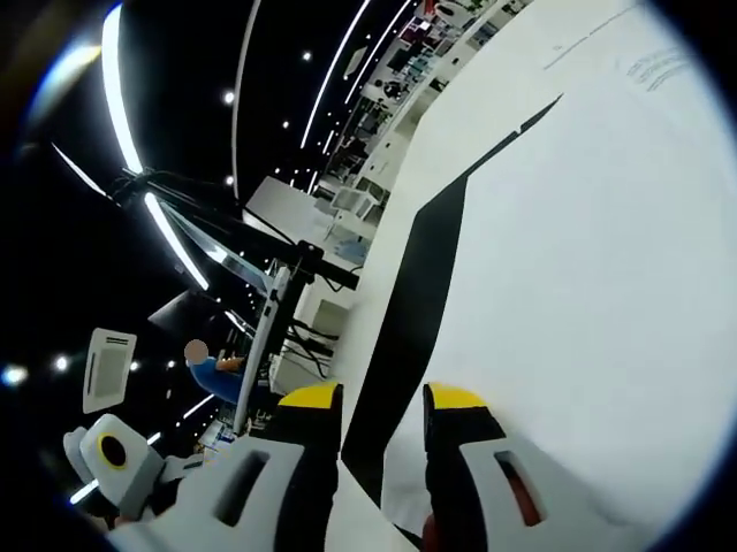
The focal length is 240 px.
Compute the depth difference, the folder near (422, 259) minus the page near (576, 288). ~168 millimeters
Tell me the distance between the camera and pixel (561, 369). ~70 millimeters
Which one is farther, camera-wise: pixel (287, 160) or pixel (542, 321)? pixel (287, 160)
i need the depth for pixel (334, 83) ~3986 millimeters
Compared with pixel (526, 437), is pixel (388, 77) closer to the camera? (yes/no) no
Tell me how far into the scene pixel (577, 196) sits, measured from the camera. ~88 millimeters
